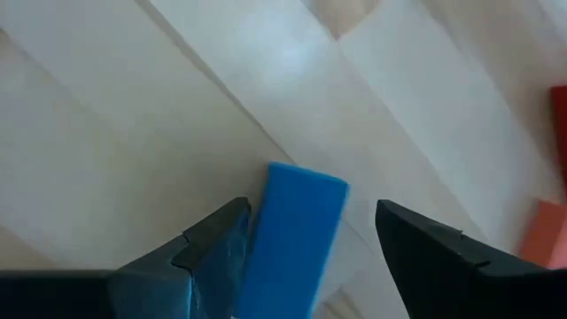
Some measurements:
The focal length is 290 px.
- the spot at (441, 304)-the spot at (398, 153) closer to camera: the spot at (441, 304)
- camera proximity the spot at (4, 107) vs the spot at (508, 193): the spot at (4, 107)
- depth reading for the spot at (368, 73): 11.7 centimeters
- depth reading for the spot at (96, 87): 10.6 centimeters
- the spot at (201, 35) distance from viewpoint: 10.7 centimeters
